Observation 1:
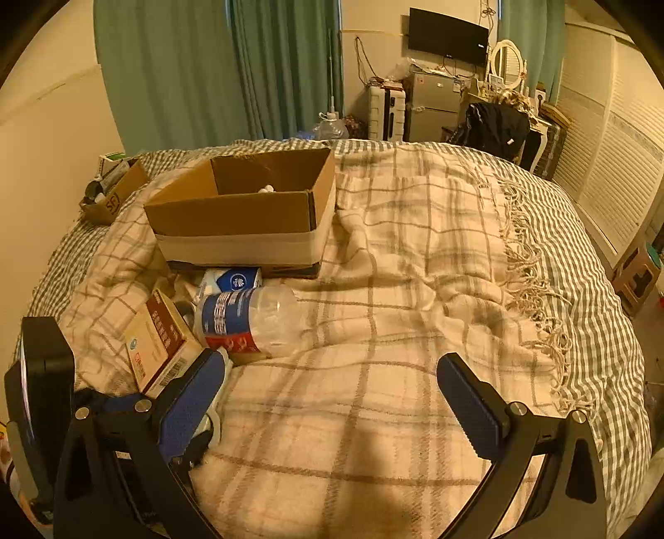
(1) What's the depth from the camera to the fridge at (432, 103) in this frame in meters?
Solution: 1.532m.
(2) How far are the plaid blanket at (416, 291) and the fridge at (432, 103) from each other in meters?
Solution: 1.958m.
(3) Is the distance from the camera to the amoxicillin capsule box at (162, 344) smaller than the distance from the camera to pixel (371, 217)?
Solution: Yes.
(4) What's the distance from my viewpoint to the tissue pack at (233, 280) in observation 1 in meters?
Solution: 0.273m.
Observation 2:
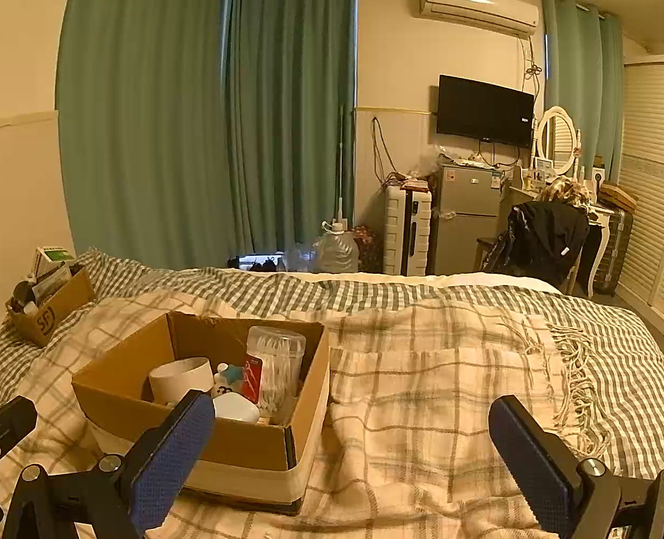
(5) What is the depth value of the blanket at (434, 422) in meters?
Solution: 0.318m.
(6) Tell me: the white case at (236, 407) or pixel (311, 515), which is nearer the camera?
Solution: Pixel (311, 515).
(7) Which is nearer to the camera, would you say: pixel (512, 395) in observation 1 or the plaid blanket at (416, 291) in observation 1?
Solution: Pixel (512, 395) in observation 1.
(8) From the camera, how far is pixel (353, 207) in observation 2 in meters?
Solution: 2.395m.
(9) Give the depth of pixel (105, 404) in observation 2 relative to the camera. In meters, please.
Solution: 0.210m.
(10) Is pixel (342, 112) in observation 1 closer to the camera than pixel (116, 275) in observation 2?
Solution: No.
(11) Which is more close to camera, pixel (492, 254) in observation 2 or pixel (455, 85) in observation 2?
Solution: Pixel (492, 254) in observation 2.
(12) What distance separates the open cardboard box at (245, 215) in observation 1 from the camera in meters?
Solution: 0.244m.
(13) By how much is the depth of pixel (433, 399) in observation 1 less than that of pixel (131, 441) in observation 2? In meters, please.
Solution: 0.060m.
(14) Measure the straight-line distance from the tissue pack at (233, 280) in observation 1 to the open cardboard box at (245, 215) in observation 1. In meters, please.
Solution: 0.075m.
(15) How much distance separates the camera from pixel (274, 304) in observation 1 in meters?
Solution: 0.207m.
